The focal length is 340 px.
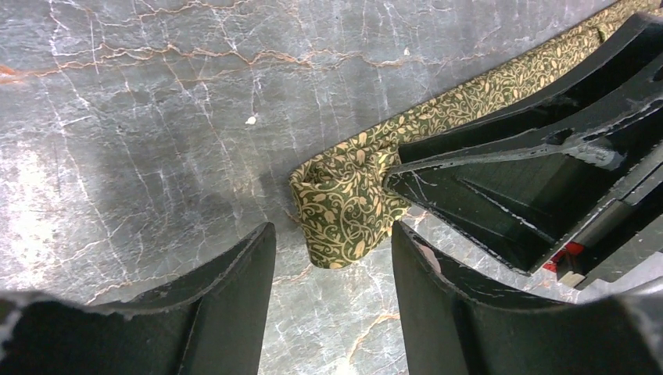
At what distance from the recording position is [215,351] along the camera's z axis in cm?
7.4

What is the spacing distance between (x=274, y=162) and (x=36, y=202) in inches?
3.56

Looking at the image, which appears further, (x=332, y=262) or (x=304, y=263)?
(x=304, y=263)

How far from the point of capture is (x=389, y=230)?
17.5 cm

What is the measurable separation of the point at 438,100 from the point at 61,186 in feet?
0.64

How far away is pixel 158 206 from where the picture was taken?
138 mm

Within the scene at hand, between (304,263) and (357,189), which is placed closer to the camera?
(357,189)

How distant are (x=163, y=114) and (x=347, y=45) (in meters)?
0.10

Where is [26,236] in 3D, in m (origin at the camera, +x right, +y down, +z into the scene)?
(-0.108, 0.017, 0.117)

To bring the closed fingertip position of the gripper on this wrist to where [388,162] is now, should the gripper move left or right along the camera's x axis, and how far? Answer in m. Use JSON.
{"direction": "right", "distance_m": 0.031}

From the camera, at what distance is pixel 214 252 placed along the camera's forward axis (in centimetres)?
15.2

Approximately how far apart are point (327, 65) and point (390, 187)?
71 millimetres

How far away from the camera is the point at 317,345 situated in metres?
0.19

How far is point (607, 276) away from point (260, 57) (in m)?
0.18

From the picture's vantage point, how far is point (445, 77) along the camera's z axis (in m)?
0.22

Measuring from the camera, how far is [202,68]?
5.61 inches

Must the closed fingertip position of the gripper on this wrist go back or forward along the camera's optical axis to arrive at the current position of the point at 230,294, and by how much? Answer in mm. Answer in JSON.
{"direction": "back", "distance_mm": 66}

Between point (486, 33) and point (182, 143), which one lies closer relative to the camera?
point (182, 143)

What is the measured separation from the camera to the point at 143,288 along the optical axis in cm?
13.8

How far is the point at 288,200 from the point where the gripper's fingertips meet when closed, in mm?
32

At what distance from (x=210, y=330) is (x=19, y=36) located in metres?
0.12

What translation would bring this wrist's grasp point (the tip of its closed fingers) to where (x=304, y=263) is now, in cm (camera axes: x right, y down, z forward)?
(-1.5, 2.1, 2.8)

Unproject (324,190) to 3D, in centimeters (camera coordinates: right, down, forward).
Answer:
(-0.5, 0.1, 14.2)

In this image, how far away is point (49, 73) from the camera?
0.12 metres

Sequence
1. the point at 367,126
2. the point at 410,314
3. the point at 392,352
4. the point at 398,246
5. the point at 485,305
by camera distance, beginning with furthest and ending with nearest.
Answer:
1. the point at 392,352
2. the point at 367,126
3. the point at 398,246
4. the point at 410,314
5. the point at 485,305

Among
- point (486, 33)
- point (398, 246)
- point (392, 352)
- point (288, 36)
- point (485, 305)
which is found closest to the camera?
point (485, 305)

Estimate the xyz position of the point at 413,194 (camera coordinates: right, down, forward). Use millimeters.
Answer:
(39, 3, 170)
